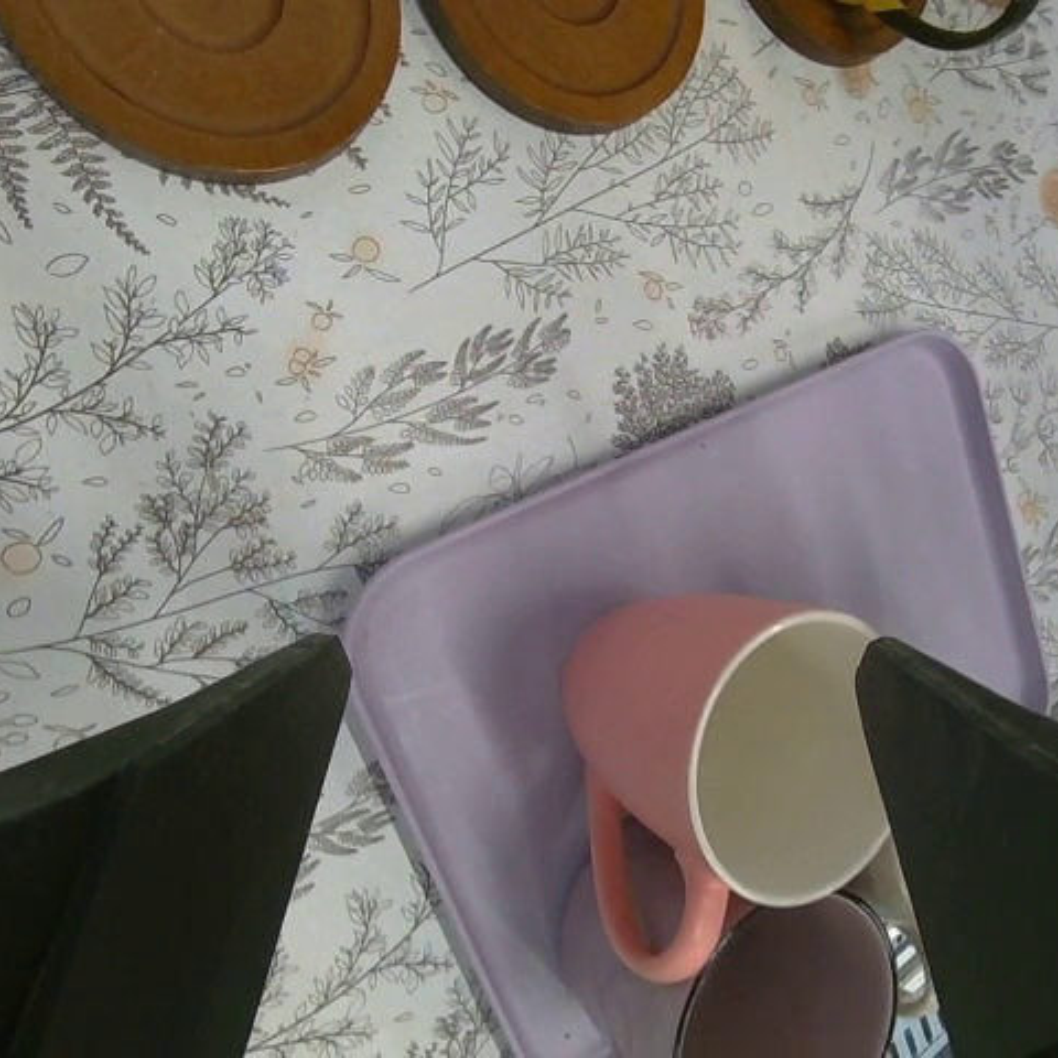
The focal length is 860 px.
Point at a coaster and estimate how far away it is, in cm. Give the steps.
Location: (241, 89)
Edge pixels: (49, 91), (384, 91)
Size in pixels = 384 - 49 = 335 px
Physical size ~ 8.9 cm
Distance = focal length * physical size / size in pixels = 860 * 8.9 / 335 = 22.8 cm
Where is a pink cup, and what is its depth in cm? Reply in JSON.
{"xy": [710, 704], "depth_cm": 21.6}
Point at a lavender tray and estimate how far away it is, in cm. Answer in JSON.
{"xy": [847, 490], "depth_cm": 37.3}
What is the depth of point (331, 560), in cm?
27.2
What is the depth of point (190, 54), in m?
0.239
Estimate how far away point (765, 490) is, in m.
0.352
